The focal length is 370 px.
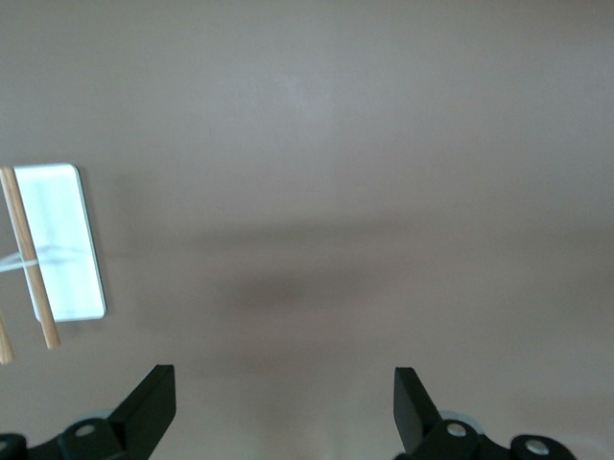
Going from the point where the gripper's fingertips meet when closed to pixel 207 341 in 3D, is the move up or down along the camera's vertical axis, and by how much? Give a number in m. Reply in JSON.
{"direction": "down", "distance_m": 0.117}

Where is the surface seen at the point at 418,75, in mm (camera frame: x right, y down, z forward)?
(158, -231, 537)

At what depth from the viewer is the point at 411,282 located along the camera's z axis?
0.609m

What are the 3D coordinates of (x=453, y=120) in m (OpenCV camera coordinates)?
(0.214, -0.171, 0.554)

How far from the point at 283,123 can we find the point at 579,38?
446 mm

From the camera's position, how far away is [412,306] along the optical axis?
24.35 inches

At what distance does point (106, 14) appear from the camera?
0.504 meters

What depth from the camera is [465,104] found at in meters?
0.549

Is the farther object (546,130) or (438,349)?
(438,349)

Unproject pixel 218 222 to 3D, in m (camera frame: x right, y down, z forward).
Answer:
(-0.142, -0.018, 0.574)

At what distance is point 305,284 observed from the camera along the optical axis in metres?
0.602

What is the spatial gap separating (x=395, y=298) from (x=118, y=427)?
543mm

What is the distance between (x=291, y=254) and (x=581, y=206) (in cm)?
47.3

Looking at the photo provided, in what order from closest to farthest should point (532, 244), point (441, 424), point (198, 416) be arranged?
point (441, 424) → point (532, 244) → point (198, 416)

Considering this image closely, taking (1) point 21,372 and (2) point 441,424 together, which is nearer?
(2) point 441,424

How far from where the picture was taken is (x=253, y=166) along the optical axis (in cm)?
55.7

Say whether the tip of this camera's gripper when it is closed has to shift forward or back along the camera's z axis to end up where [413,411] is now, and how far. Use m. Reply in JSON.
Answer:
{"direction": "back", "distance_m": 0.043}

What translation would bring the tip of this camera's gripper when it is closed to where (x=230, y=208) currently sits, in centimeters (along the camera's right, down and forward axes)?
(-11.1, -10.2, 40.6)

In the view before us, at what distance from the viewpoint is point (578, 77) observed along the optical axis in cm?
54.7

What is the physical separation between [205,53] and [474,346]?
635mm

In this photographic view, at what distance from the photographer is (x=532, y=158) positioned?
0.571m

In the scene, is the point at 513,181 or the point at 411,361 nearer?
the point at 513,181

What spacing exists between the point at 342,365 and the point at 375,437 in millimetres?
163

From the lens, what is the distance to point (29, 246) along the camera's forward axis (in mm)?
485

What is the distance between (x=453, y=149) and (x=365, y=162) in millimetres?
136

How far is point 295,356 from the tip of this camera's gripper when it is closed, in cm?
48.9

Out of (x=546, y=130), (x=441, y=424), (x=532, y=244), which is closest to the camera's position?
(x=441, y=424)
